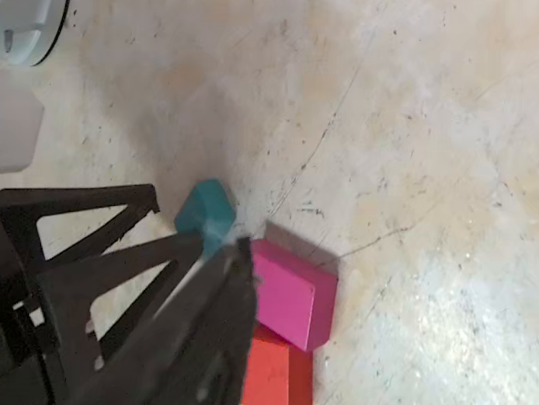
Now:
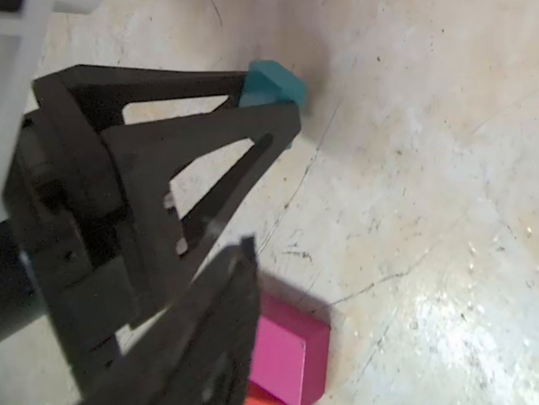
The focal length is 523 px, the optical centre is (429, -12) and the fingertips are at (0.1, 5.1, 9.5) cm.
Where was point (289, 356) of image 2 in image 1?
[299, 301]
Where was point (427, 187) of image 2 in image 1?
[433, 149]
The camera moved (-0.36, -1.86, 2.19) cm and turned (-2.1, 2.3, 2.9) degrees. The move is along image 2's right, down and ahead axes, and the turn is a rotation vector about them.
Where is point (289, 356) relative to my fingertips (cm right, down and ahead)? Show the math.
Match in image 1: (299, 301)
Lens distortion: small
Without the rotation = (299, 301) rotated by (2.1, -2.3, -2.9) degrees = (295, 285)
Disparity in y = 285 - 356 = -71 px
Pixels from centre = 285 - (-12) = 297 px
Depth = (focal length * move down - pixels from centre * move ahead) / disparity = (523 * (-1.86) - 297 * 2.19) / (-71) = (-972.78 - 650.43) / (-71) = -1623.21 / (-71) = 22.9 cm
Right of the camera: about -6.1 cm
Down from the camera: about 15.1 cm
Offset = (right, down, depth) - fingertips = (-6.1, 15.1, 22.9) - (0.1, 5.1, 9.5) = (-6.2, 10.0, 13.4) cm
Would closing now pinch that exact spot? no
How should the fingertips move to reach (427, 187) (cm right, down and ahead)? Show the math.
Match in image 1: (433, 149)
Lens distortion: small
Without the rotation = (433, 149) rotated by (2.1, -2.3, -2.9) degrees = (420, 128)
Disparity in y = 128 - 187 = -59 px
Pixels from centre = 128 - (-12) = 140 px
Depth = (focal length * move down - pixels from centre * move ahead) / disparity = (523 * (-1.86) - 140 * 2.19) / (-59) = (-972.78 - 306.6) / (-59) = -1279.38 / (-59) = 21.7 cm
Right of the camera: about -0.1 cm
Down from the camera: about 7.7 cm
Offset = (right, down, depth) - fingertips = (-0.1, 7.7, 21.7) - (0.1, 5.1, 9.5) = (-0.2, 2.6, 12.2) cm
Would closing now pinch that exact spot? no
